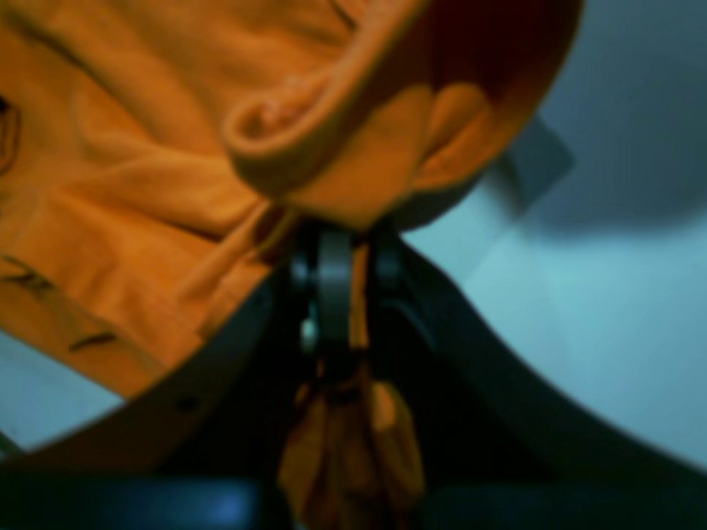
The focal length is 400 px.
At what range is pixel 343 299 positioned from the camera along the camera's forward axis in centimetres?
8.9

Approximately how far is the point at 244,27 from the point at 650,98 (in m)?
0.115

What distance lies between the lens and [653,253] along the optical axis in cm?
10.4

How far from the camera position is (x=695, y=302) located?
10.2cm

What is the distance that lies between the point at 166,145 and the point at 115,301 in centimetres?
5.6

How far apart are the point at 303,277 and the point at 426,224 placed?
0.160 ft

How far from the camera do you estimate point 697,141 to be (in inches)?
3.88

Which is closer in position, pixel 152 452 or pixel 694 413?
pixel 152 452

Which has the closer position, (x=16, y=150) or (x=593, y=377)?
(x=593, y=377)

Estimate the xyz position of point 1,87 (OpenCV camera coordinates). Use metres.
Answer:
(-0.145, -0.073, 0.164)

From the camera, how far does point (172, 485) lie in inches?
1.57

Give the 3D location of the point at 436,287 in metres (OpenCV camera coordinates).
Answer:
(0.018, 0.005, 0.086)

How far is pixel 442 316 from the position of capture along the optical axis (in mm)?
77

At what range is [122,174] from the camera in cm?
13.8

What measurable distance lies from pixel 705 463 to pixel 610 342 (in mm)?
39

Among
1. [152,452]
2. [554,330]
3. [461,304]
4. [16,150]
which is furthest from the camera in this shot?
[16,150]

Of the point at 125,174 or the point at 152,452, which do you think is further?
the point at 125,174

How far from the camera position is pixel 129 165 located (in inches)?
5.40

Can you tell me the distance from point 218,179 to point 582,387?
0.413ft

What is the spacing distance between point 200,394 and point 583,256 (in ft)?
0.330

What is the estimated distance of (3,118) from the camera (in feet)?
0.545

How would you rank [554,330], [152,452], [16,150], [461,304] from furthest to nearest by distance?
[16,150] → [554,330] → [461,304] → [152,452]

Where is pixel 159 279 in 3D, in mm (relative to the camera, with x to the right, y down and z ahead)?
(-66, 5, 138)
